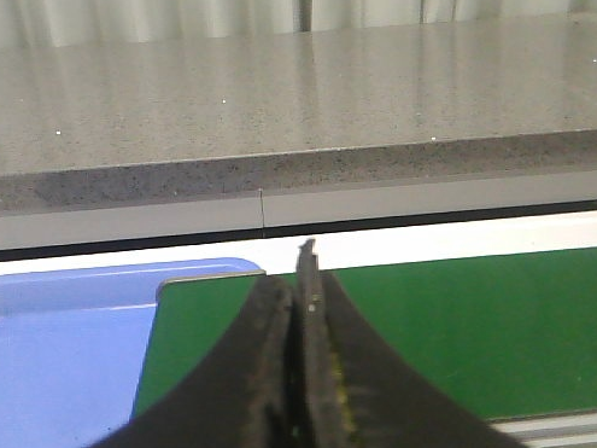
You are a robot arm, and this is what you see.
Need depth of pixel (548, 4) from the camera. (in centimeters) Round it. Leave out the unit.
114
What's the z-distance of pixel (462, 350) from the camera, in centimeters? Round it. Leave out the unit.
36
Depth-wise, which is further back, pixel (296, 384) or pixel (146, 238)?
pixel (146, 238)
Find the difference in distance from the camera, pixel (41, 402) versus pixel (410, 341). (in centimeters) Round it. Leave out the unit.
6
